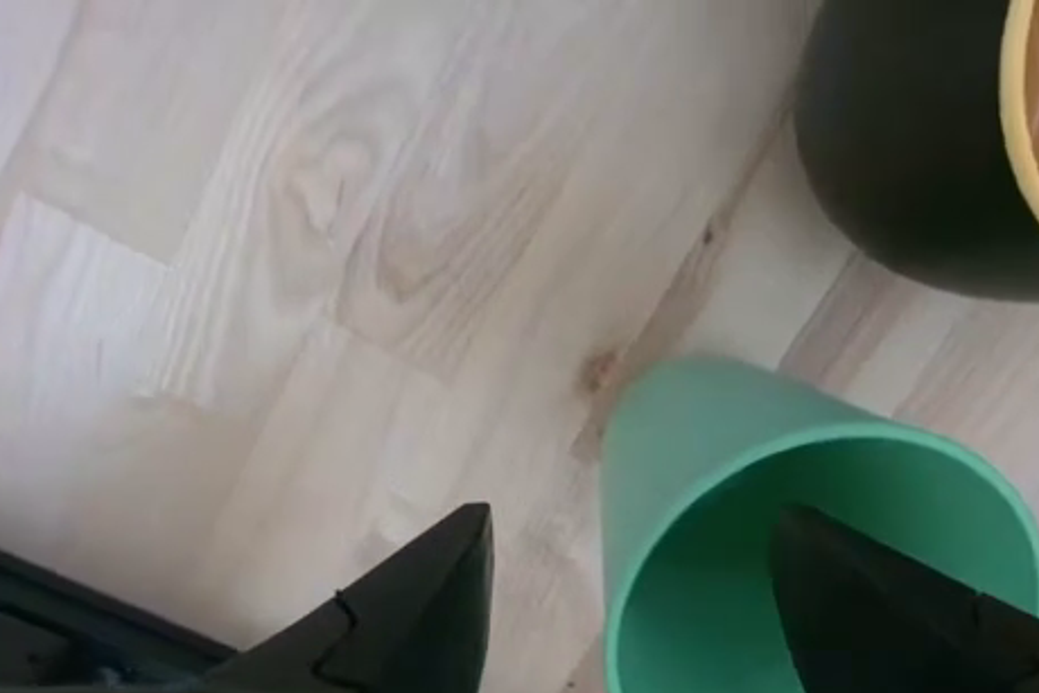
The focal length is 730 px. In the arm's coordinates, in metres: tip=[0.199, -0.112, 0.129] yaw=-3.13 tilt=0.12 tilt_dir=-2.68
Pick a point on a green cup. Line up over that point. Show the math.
Green cup: at (730, 443)
Where the gripper would land: (554, 348)
Offset right in the image ≈ 0.024 m
Offset up in the image ≈ 0.005 m (measured parallel to the ground, though from here the point appears below the landing spot)
Image right, in the arm's axes = (cos(yaw), sin(yaw)) = (cos(-3.13), sin(-3.13)) = (-1.000, -0.012)
Image up, in the arm's axes = (-sin(yaw), cos(yaw)) = (0.012, -1.000)
Move = offset right × image right + offset up × image up = 0.024 × (-1.000, -0.012) + 0.005 × (0.012, -1.000) = (-0.024, -0.005) m
New position = tip + move = (0.199, -0.112) + (-0.024, -0.005) = (0.175, -0.117) m
Distance to move = √((-0.024)² + (-0.005)²) = 0.025 m
Lined up before the move (within 0.02 m)? 0.025 ≥ 0.02, so no
